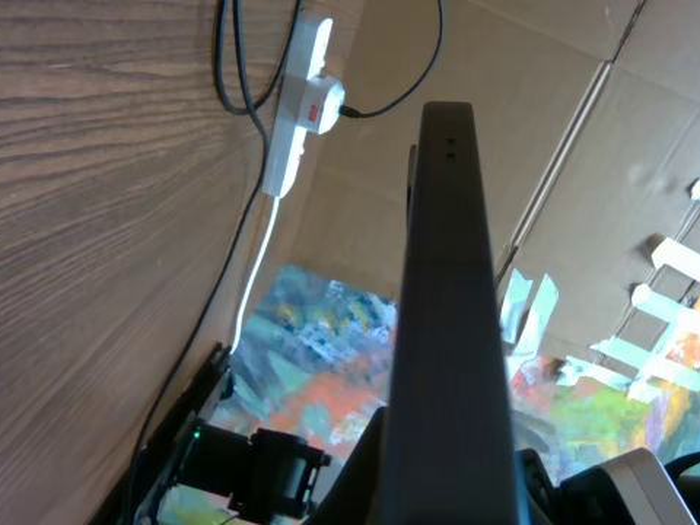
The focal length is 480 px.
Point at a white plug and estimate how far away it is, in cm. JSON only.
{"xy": [311, 94], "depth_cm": 47.9}
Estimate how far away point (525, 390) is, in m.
1.20
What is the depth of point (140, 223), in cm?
29.1
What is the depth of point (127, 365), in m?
0.35
